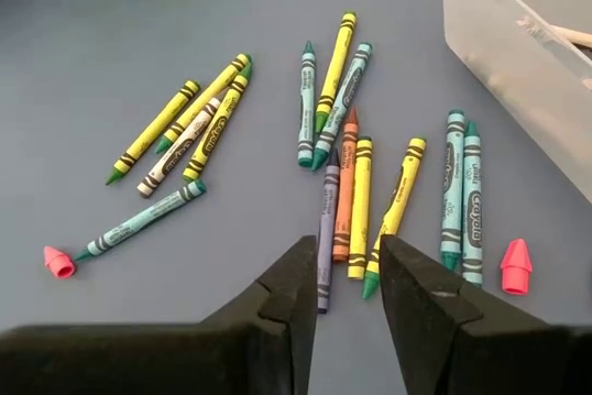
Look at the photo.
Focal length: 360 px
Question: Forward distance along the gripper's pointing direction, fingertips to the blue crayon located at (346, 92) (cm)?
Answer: 13.1

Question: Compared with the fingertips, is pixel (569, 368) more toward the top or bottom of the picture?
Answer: bottom

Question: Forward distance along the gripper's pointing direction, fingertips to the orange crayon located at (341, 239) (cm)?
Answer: 7.0

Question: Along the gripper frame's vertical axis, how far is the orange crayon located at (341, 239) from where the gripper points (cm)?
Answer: down by 3.1

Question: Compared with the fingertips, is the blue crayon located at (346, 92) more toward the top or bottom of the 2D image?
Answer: top

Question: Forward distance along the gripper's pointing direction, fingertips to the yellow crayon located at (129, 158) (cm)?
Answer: 13.4

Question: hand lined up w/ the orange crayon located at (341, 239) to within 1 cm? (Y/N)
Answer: N

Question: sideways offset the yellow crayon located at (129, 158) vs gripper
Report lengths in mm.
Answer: left by 134

